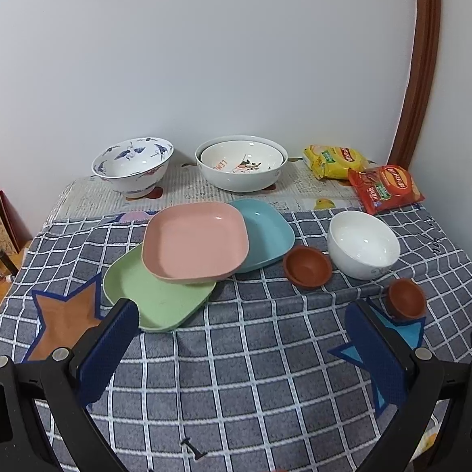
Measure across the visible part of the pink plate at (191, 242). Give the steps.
Physical size ≈ 14.5 cm
Edges: (143, 246), (247, 239)
Apparent size = √((247 − 143)² + (246 − 239)²) = 104 px
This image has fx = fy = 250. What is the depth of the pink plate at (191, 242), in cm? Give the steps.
Depth = focal length × physical size ÷ apparent size = 250 × 14.5 ÷ 104 = 34.9 cm
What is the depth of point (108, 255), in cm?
36.3
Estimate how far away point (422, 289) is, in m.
0.333
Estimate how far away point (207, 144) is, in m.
0.549
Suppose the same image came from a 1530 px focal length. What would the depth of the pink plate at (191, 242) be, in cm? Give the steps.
Depth = focal length × physical size ÷ apparent size = 1530 × 14.5 ÷ 104 = 213.3 cm
